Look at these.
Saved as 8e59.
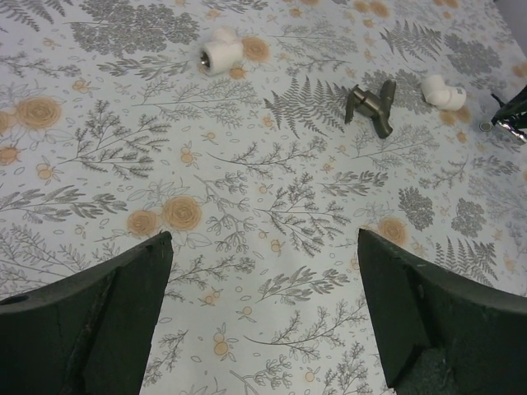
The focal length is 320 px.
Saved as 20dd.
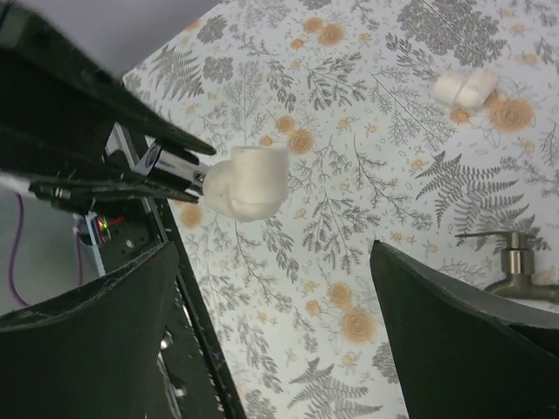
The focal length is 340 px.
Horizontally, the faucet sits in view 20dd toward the right.
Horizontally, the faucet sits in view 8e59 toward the right.
